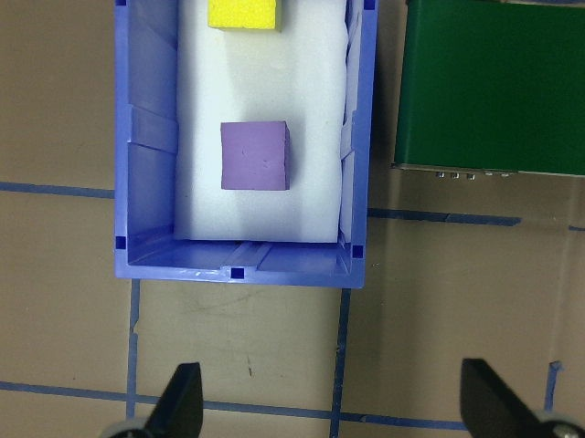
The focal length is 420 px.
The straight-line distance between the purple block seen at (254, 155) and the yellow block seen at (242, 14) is 11.9 centimeters.
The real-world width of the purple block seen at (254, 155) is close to 5.9 centimeters.
